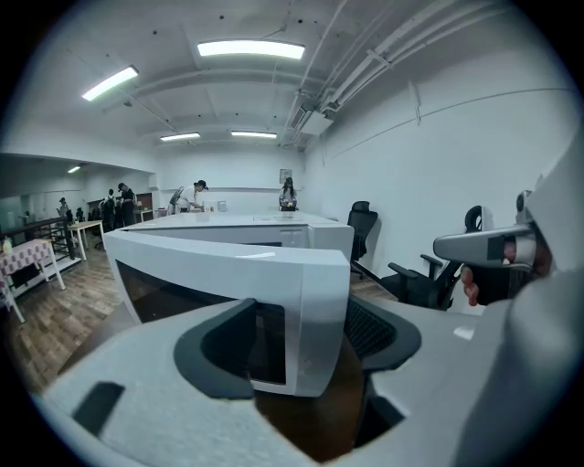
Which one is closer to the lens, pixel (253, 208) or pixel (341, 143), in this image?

pixel (341, 143)

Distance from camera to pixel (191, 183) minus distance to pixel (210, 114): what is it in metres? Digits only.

1.41

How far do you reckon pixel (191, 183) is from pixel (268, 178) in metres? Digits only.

2.77

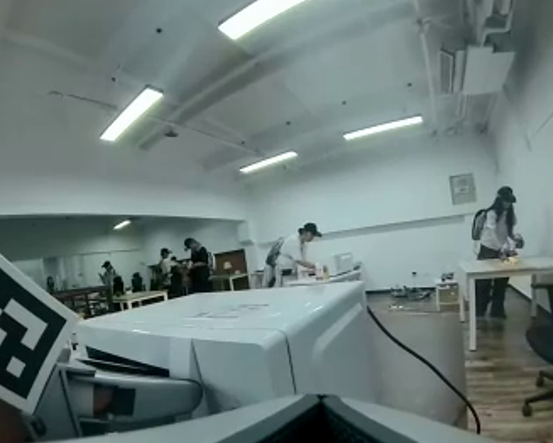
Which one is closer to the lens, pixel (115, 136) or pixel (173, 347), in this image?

pixel (173, 347)

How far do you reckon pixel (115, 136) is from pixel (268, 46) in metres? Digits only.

2.04

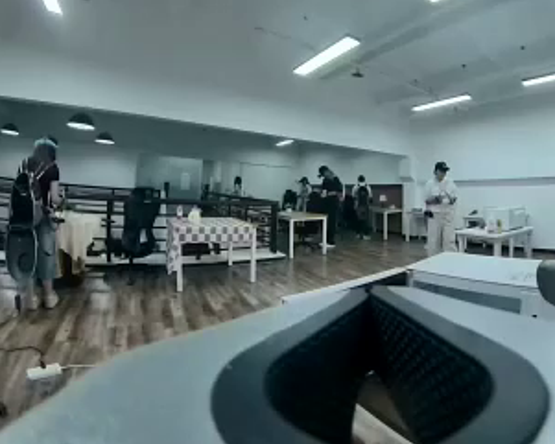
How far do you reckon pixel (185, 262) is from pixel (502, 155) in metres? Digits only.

5.77

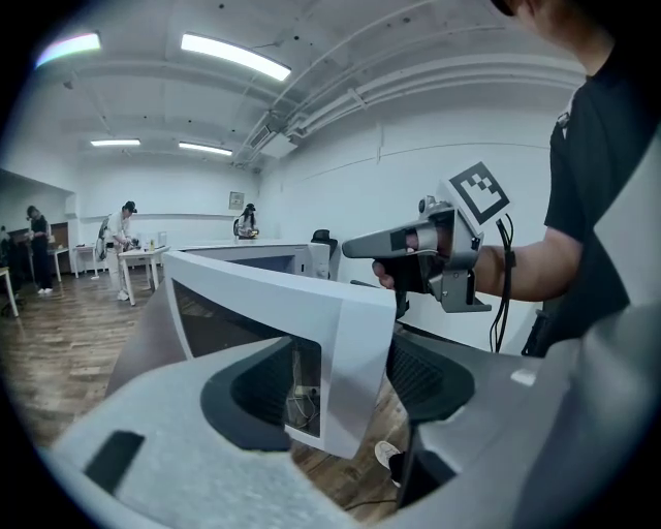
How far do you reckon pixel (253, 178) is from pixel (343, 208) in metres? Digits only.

4.01

